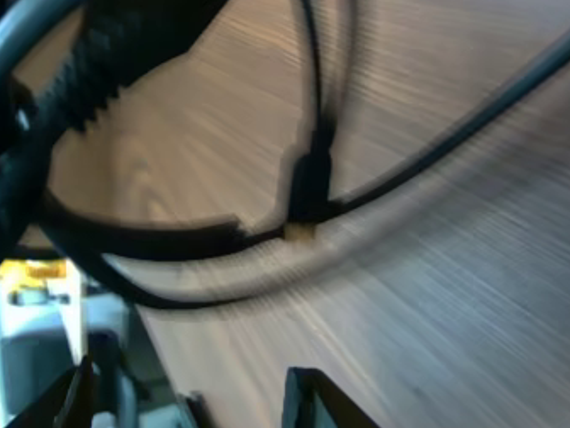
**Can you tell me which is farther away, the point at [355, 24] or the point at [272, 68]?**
point at [272, 68]

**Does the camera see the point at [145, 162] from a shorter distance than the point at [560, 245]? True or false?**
False

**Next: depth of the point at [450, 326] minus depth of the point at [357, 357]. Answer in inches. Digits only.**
-2.5

